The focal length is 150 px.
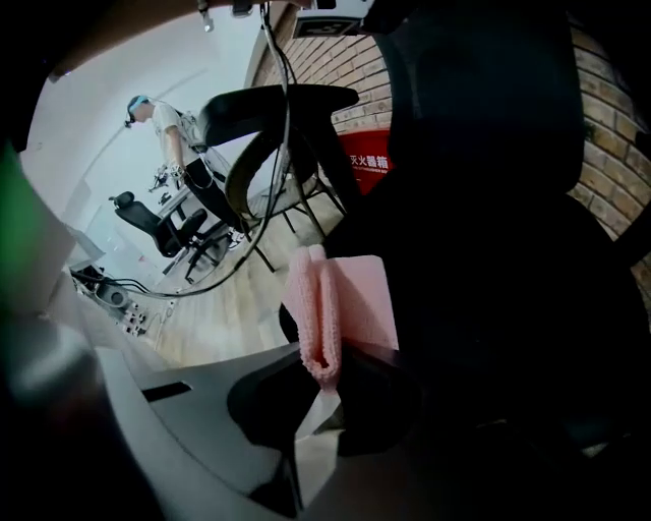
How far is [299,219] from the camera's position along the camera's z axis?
1143 millimetres

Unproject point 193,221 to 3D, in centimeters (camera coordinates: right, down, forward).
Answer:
(-119.6, -35.0, 106.2)

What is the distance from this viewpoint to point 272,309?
687 millimetres

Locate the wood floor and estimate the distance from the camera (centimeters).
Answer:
[220, 304], 83.6 centimeters

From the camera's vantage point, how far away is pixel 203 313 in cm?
83.7

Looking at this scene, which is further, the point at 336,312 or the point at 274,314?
the point at 274,314

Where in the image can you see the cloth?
[341,304]

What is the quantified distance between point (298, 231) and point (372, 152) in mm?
709

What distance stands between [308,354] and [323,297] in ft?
0.12

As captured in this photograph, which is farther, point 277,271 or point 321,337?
point 277,271

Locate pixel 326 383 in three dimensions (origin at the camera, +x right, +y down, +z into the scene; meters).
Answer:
(-0.002, 0.081, 0.086)

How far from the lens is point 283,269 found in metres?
0.85

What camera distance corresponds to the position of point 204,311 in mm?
847

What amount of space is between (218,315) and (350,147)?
1.14 m

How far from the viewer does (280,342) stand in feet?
1.86

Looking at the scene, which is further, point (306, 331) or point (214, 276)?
point (214, 276)

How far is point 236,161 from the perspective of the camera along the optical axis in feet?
1.11

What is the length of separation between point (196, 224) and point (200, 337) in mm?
964

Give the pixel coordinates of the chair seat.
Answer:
[509, 325]

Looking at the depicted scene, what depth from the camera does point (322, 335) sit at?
0.09m
